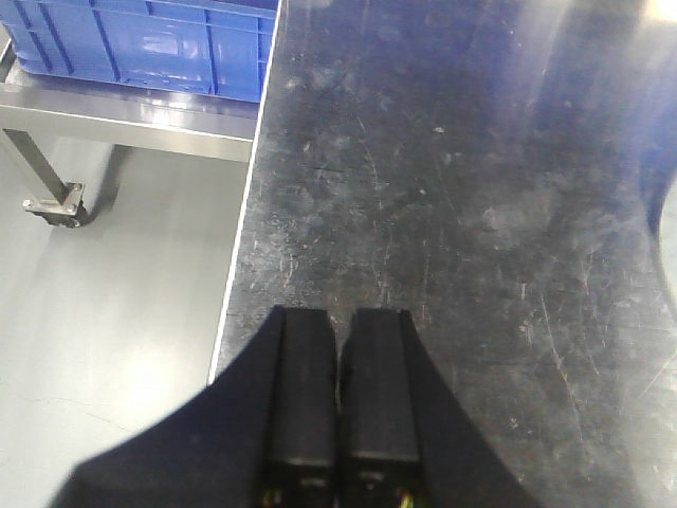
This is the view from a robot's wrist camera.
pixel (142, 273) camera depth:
1.100 metres.
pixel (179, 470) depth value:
0.064 metres.
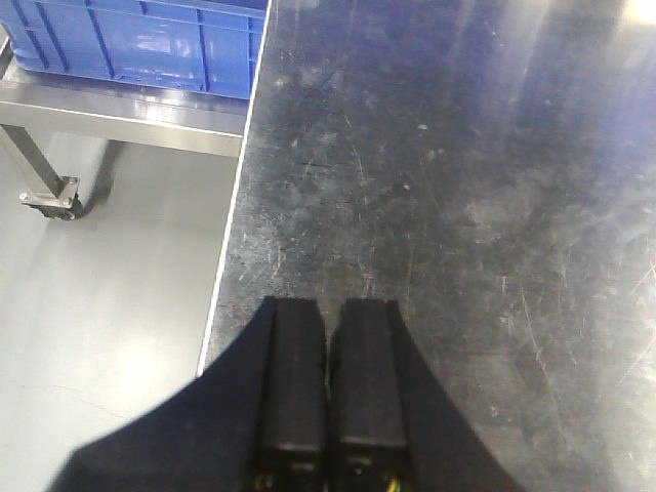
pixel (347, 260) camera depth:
0.240 metres.
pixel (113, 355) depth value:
1.010 metres.
